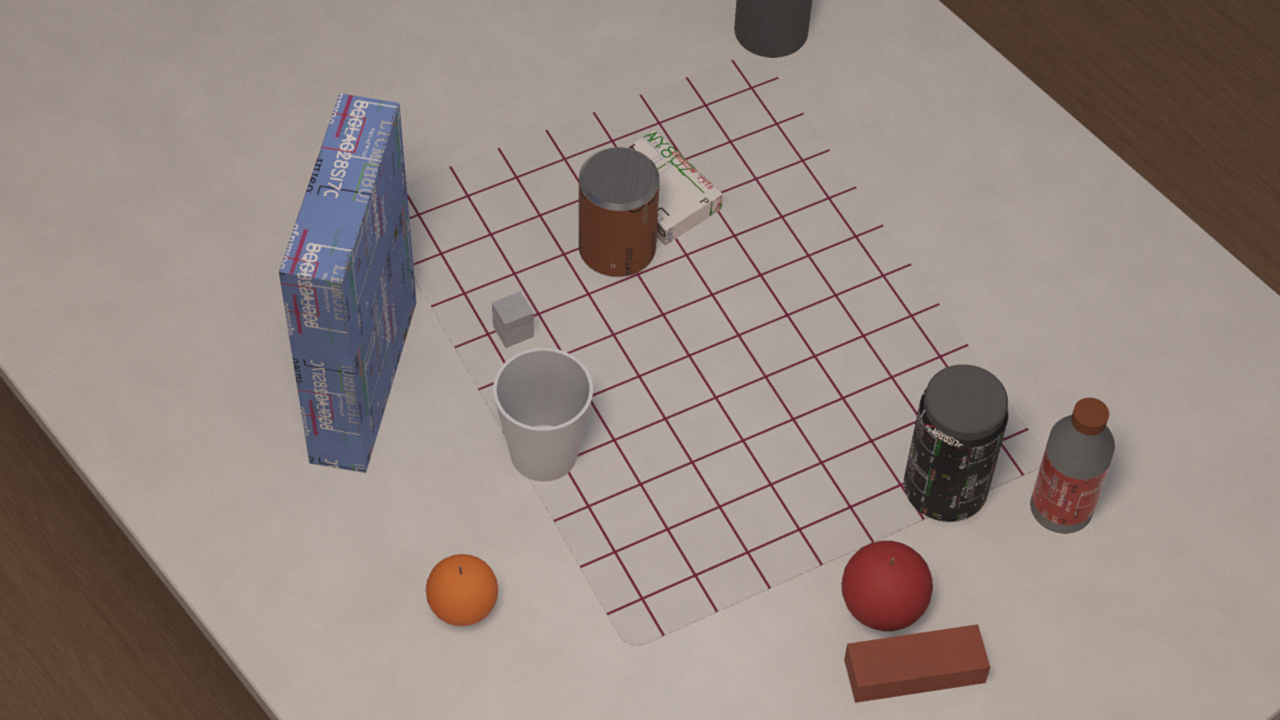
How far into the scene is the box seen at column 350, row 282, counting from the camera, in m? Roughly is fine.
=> It's roughly 2.0 metres from the lens.
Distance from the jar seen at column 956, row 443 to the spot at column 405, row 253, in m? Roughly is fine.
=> Around 0.5 metres.
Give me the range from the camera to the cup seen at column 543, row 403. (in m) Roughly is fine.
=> Maybe 2.2 metres.
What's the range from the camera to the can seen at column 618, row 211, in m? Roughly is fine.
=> 2.2 metres from the camera.
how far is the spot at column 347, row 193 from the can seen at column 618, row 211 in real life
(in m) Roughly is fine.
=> Around 0.3 metres.
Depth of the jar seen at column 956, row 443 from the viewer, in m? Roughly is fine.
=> Its depth is about 2.1 metres.
